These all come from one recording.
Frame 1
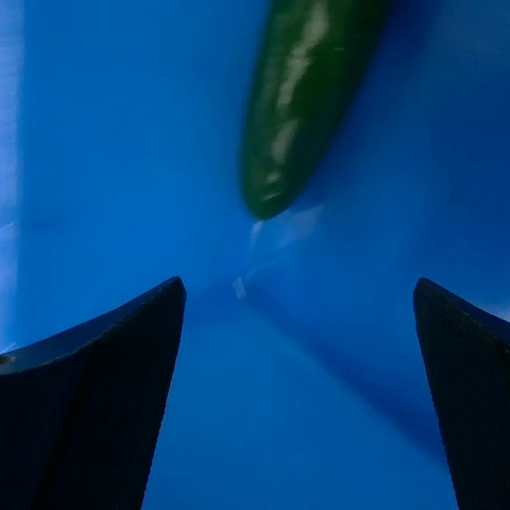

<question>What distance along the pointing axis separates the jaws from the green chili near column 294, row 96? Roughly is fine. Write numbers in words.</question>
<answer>eight centimetres</answer>
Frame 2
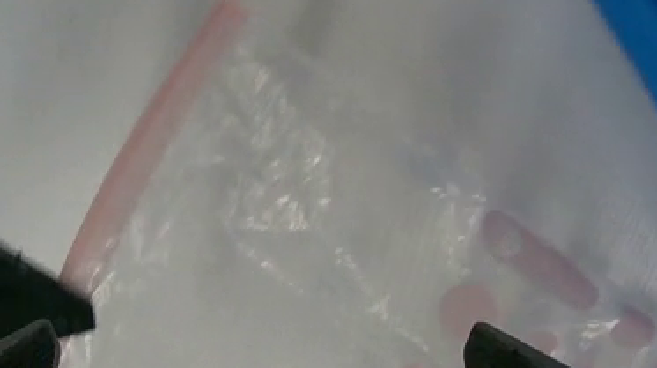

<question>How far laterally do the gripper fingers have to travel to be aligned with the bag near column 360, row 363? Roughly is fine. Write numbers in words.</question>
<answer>right: seven centimetres</answer>
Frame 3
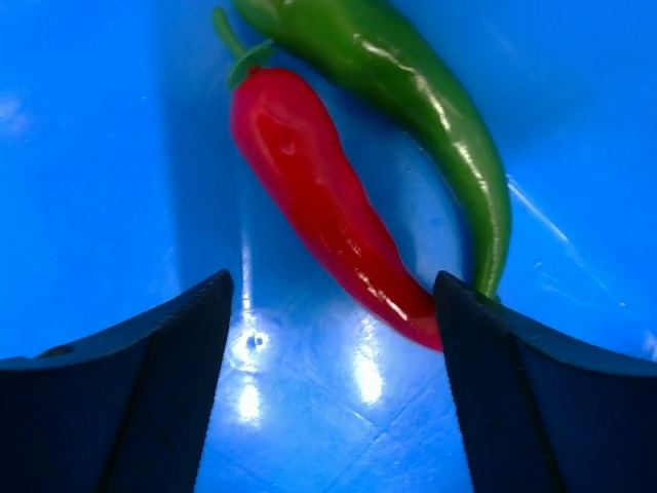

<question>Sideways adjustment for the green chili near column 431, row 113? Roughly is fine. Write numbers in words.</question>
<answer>right: three centimetres</answer>
